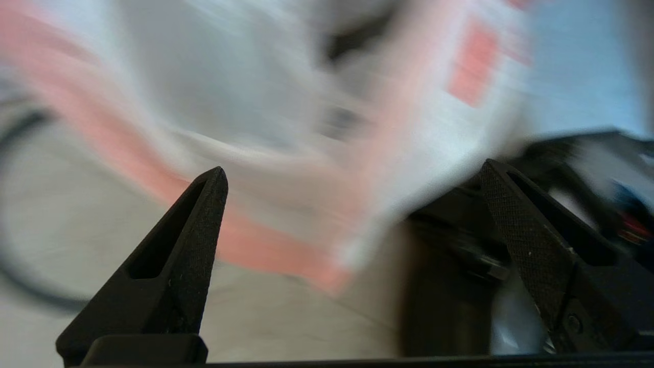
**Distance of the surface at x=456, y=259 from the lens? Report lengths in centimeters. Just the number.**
39.4

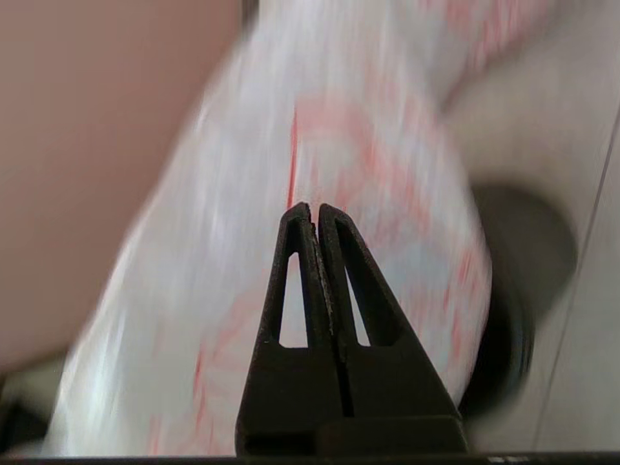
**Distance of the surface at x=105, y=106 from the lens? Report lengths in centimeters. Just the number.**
67.4

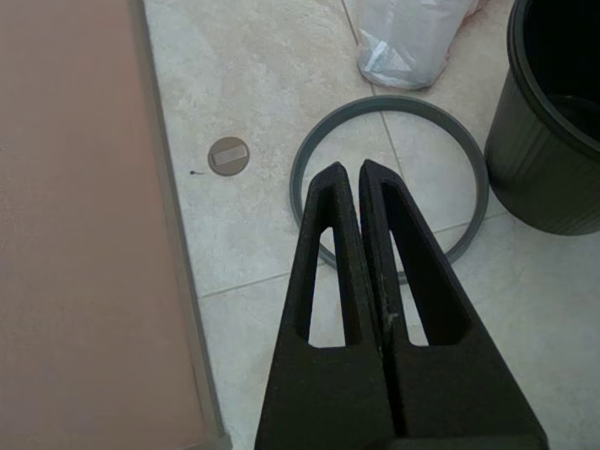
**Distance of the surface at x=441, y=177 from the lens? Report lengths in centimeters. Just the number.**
77.8

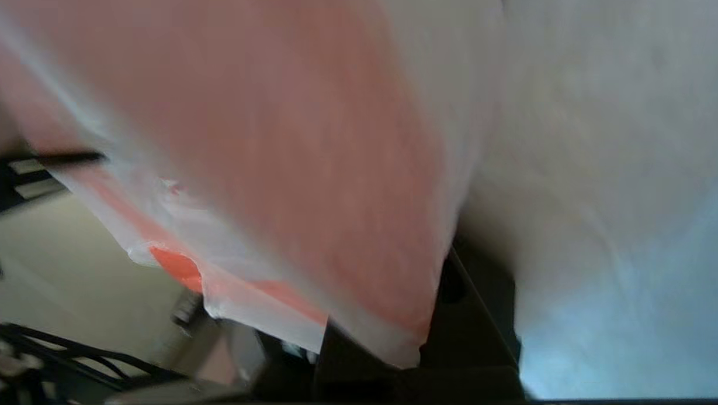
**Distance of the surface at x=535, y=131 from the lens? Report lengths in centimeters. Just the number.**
51.0

